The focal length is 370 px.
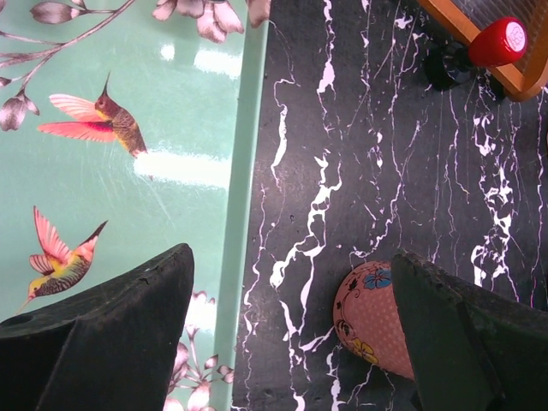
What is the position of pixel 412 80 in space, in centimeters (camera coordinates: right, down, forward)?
(12.7, -11.4, 33.2)

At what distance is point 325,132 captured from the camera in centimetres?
29.9

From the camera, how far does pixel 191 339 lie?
0.25m

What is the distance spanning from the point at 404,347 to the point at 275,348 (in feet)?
0.32

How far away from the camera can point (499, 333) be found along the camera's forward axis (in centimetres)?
6.7

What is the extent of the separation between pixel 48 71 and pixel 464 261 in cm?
37.1

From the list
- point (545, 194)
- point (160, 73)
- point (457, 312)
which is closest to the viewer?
point (457, 312)

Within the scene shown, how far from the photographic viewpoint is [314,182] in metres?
0.29

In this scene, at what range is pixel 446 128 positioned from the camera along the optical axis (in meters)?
0.35

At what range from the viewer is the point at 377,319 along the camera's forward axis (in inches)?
10.00

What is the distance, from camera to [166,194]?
0.819 feet

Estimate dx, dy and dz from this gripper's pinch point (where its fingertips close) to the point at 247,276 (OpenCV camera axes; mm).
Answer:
(-26, 33, 125)

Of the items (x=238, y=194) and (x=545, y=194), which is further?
(x=545, y=194)

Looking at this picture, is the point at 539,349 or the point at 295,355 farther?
the point at 295,355

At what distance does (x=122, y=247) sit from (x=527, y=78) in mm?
395

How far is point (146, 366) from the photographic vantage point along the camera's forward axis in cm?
10.5

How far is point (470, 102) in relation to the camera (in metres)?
0.36

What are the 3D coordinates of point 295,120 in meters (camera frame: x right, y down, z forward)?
(0.017, -0.066, 0.289)

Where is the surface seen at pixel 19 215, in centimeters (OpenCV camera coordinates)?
(-14.6, 0.6, 22.0)

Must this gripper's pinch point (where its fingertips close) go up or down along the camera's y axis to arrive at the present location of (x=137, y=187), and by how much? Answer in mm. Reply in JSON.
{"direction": "up", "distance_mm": 30}

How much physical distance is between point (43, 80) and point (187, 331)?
0.588 ft

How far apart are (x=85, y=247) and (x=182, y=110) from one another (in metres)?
0.11

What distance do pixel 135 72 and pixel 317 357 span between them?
24.6 centimetres

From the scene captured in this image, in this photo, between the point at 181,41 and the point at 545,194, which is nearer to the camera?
the point at 181,41

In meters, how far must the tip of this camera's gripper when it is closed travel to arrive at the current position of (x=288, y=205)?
0.14

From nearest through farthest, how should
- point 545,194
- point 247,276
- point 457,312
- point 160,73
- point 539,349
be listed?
1. point 539,349
2. point 457,312
3. point 160,73
4. point 247,276
5. point 545,194

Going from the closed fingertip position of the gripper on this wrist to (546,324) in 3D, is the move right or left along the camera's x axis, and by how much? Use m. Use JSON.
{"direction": "right", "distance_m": 0.045}
